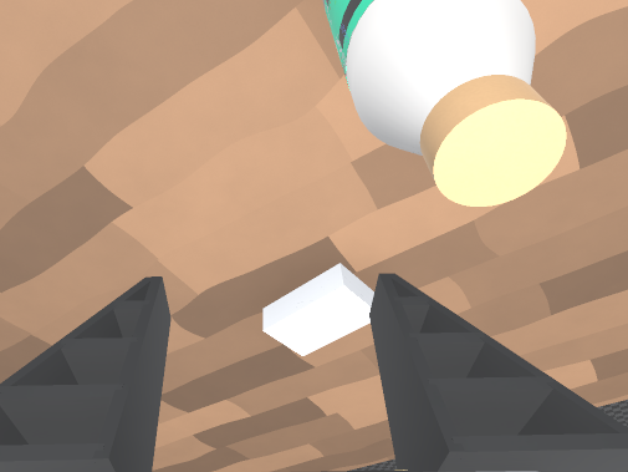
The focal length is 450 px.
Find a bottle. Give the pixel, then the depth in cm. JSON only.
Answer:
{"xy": [442, 64], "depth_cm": 12.1}

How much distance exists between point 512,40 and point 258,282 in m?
0.278

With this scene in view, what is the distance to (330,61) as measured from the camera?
0.252 m

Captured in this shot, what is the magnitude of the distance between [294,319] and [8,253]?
8.99 inches

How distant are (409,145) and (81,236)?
273 mm

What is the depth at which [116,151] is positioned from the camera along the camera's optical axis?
0.907 feet

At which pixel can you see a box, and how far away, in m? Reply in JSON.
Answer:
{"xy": [320, 310], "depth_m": 0.360}

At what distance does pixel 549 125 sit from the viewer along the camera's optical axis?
0.357ft

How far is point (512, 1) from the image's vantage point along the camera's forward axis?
13.2 centimetres

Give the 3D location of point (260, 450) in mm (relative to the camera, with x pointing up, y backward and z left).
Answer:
(-276, -586, 71)

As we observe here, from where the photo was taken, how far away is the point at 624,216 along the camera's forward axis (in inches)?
13.77

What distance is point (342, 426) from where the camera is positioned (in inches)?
21.71

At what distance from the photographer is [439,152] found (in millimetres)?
111

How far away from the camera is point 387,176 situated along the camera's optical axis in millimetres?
308

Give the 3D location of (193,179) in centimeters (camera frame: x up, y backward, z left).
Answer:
(3.8, -29.6, 8.2)
